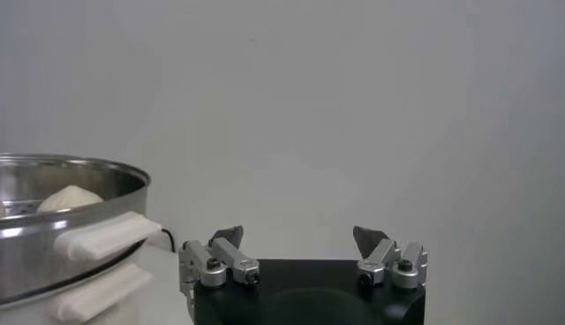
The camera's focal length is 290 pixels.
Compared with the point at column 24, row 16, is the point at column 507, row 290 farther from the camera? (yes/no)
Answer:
No
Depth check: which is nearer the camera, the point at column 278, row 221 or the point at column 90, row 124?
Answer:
The point at column 278, row 221
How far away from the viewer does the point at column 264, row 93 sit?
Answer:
569 mm
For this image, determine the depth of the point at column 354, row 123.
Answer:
525 mm
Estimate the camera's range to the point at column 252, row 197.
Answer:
598 mm
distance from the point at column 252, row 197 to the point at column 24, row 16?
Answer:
729 mm
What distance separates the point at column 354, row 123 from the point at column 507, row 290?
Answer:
381 mm
